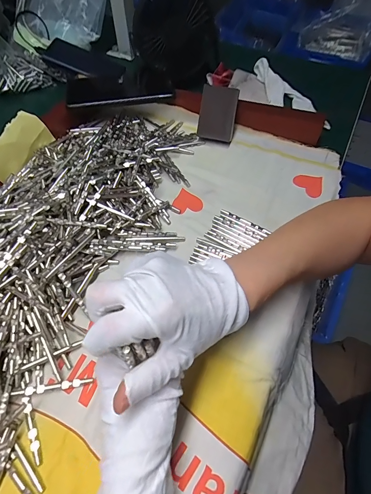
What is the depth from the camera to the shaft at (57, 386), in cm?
26.4
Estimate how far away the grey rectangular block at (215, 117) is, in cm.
42.9
